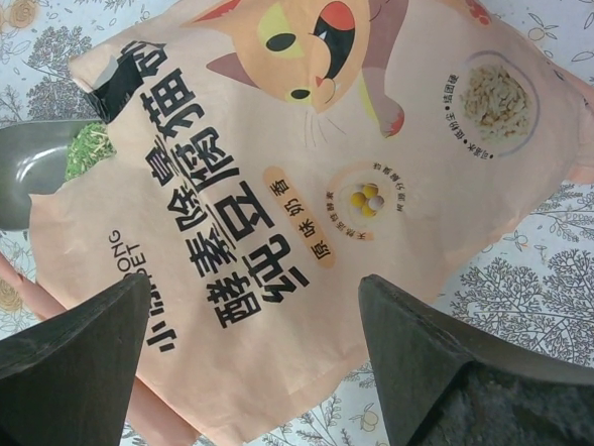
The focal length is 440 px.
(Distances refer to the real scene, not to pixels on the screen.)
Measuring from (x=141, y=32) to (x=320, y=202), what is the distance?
0.124 meters

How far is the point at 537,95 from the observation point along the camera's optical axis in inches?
8.47

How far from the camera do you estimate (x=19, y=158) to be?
1.032 feet

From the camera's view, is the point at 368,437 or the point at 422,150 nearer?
the point at 422,150

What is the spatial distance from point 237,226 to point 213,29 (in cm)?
9.3

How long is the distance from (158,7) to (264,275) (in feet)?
0.823

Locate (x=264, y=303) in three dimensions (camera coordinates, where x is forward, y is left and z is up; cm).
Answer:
(19.6, 1.5, -3.6)

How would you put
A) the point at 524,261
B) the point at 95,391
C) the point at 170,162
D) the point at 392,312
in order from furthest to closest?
the point at 524,261 → the point at 170,162 → the point at 392,312 → the point at 95,391

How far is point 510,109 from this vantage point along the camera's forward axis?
8.36 inches

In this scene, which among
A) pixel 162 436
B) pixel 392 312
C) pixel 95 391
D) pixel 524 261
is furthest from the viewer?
pixel 524 261

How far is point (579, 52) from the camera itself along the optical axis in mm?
276

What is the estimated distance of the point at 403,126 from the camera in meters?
0.206

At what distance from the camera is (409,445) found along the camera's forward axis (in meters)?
0.103

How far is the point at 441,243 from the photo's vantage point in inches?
8.41

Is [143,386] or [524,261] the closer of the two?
[143,386]

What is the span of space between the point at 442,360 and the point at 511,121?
16.4 centimetres

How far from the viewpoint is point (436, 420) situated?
8.9 cm

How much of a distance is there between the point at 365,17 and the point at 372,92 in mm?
33

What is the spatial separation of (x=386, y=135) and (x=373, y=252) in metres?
0.054

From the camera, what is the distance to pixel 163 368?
0.187 m

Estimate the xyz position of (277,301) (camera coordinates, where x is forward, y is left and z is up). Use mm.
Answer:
(197, 9, -35)

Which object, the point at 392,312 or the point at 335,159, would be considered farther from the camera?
the point at 335,159

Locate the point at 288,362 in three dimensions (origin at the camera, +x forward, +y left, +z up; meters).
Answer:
(0.194, 0.004, -0.062)
